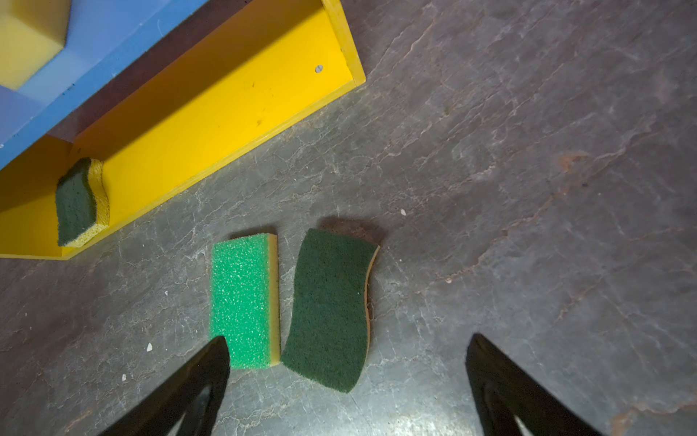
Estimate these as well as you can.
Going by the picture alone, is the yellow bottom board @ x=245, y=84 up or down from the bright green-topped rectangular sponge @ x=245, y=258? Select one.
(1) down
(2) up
2
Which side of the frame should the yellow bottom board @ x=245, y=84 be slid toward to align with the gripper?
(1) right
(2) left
1
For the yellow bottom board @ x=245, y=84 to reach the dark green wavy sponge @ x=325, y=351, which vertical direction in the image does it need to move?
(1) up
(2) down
2
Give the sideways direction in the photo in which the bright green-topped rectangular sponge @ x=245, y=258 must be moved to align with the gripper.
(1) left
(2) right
2
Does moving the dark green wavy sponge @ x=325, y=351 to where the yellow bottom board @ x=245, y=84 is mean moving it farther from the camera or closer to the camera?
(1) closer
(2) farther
2
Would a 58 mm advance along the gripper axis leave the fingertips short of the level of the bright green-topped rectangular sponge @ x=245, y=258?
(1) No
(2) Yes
2
